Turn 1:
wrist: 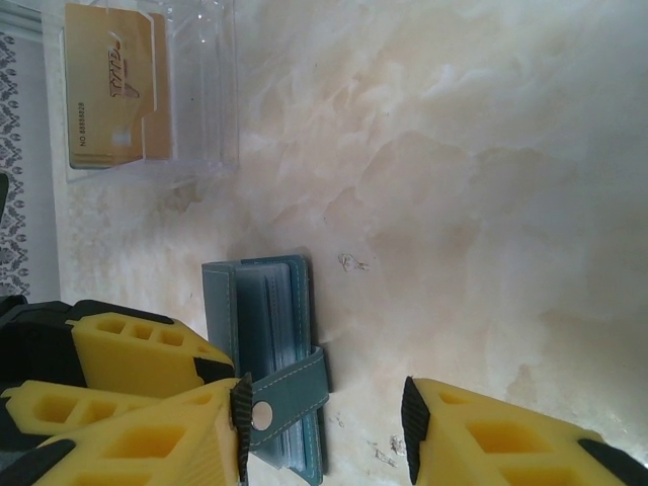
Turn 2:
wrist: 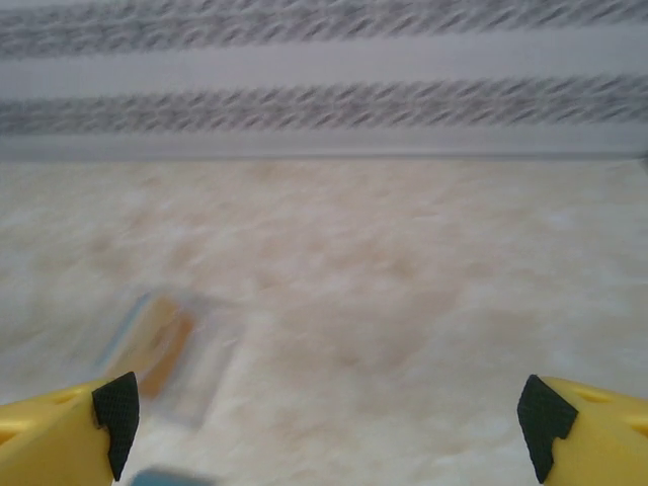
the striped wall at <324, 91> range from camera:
23.4 in
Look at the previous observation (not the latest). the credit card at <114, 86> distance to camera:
9.4 in
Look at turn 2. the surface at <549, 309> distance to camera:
16.2 in
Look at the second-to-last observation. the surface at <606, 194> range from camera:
3.8 in
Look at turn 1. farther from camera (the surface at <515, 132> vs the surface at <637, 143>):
The surface at <515, 132>
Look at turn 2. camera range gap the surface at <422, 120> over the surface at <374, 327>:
7.5 in
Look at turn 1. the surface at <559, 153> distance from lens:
4.1 in
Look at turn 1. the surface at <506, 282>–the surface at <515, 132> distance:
1.7 in
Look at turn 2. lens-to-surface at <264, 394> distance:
14.9 in
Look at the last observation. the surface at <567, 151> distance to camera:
23.2 in
